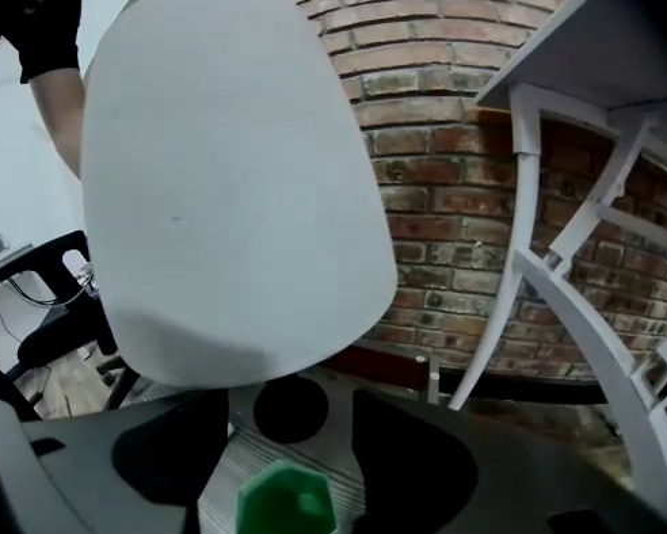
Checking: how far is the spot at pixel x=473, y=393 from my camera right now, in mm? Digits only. 531
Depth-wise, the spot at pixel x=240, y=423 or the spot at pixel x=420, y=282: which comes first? spot at pixel x=240, y=423
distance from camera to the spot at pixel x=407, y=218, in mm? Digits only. 442
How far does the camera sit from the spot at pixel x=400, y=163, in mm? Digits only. 404
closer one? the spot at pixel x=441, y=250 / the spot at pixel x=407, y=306 spot at pixel x=441, y=250
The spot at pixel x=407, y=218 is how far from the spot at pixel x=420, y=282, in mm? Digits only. 153
